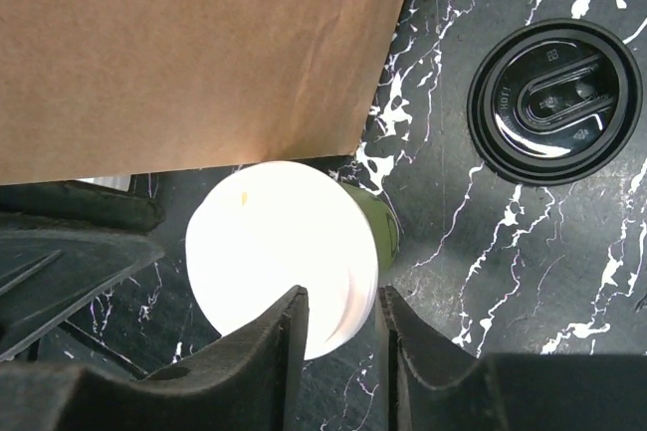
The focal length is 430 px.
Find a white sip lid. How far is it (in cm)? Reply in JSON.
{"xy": [280, 233], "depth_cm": 17.4}
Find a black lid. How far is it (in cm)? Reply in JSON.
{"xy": [554, 94], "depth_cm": 22.6}
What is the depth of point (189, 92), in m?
0.14
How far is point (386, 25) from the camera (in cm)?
23.7
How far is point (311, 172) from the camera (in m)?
0.17
